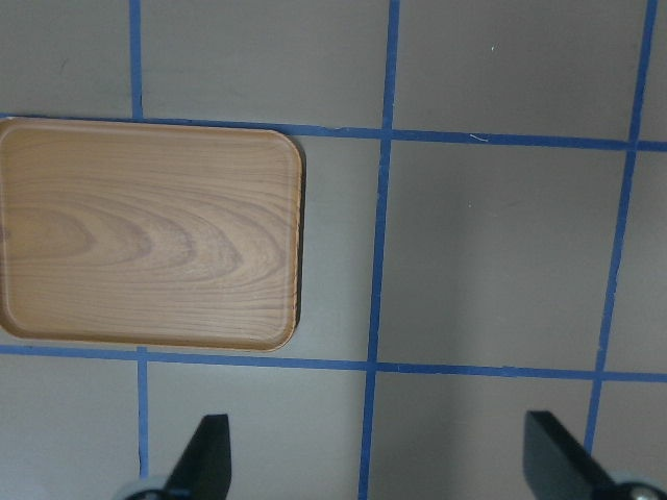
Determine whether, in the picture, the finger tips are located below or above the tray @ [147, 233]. below
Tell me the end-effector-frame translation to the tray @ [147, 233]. left: 8.1 inches / up: 1.5 inches / forward: 13.2 inches
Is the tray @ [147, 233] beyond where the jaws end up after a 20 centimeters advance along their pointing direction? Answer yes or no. yes
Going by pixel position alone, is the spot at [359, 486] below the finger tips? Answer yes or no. yes
